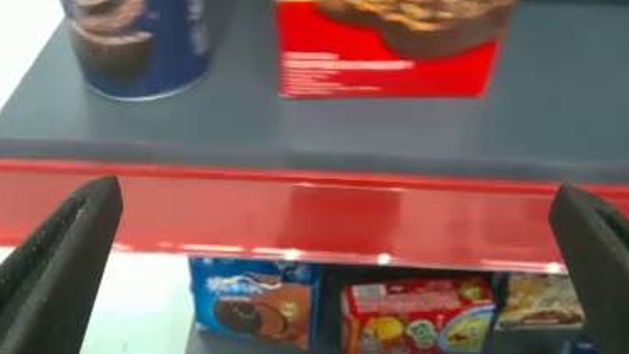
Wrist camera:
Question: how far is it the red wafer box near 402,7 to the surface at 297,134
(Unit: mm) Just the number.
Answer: 67

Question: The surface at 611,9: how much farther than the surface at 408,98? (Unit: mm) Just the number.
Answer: 62

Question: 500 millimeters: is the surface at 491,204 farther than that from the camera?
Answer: No.

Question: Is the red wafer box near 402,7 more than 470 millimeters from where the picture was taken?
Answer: No.

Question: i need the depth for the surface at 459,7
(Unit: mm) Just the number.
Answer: 234

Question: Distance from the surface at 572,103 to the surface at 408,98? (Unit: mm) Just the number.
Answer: 75

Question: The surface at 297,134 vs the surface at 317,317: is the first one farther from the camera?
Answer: No.

